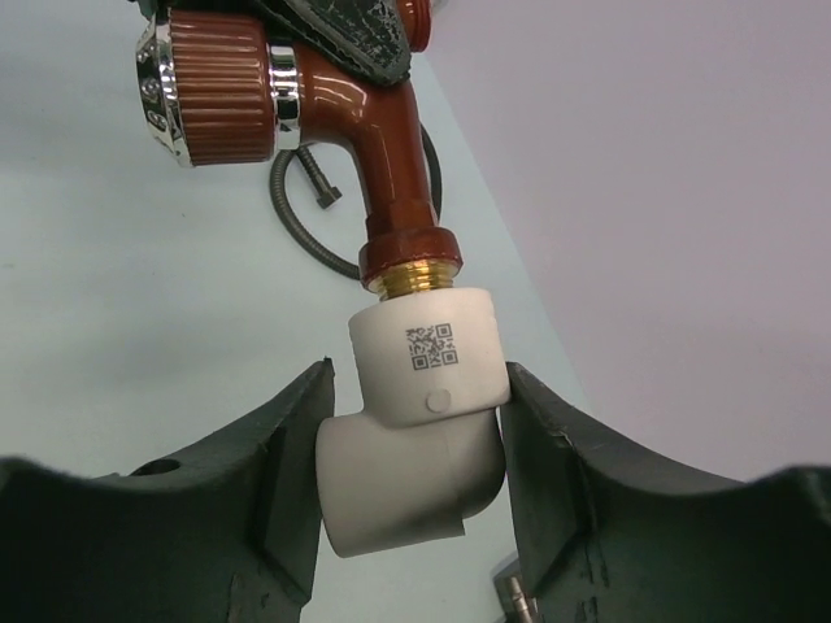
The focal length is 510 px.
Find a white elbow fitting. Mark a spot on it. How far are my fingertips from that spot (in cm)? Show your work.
Where the fingertips would meet: pixel (417, 372), depth ≈ 14.9 cm
White elbow fitting: pixel (410, 466), depth ≈ 11.3 cm
Ahead = object depth − fingertip depth = 11.3 − 14.9 = -3.6 cm
Right of the fingertips ≈ -0.1 cm
Down from the fingertips ≈ 1.7 cm
Distance = √(ahead² + right² + down²) = √((-3.6)² + (-0.1)² + 1.7²) = 4.0 cm
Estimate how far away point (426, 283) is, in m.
0.128
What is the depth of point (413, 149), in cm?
13.9
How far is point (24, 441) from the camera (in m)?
0.277
